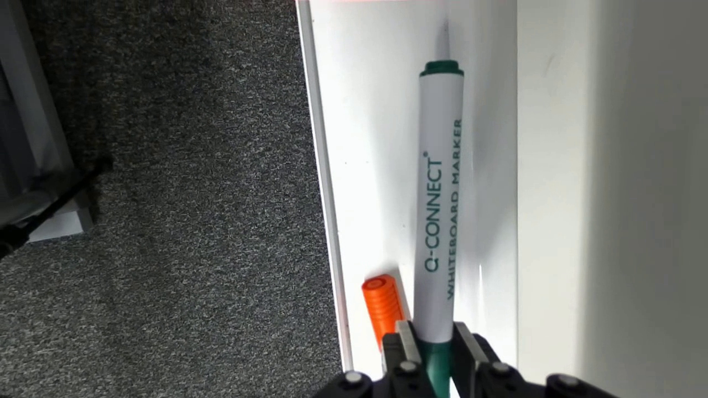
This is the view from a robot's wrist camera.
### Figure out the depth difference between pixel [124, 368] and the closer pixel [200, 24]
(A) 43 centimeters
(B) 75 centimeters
(A) 43 centimeters

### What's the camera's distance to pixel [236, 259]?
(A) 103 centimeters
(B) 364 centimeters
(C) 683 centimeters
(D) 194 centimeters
(A) 103 centimeters

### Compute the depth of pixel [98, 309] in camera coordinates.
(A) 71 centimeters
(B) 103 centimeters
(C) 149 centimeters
(B) 103 centimeters

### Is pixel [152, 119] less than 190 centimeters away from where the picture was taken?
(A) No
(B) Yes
(B) Yes

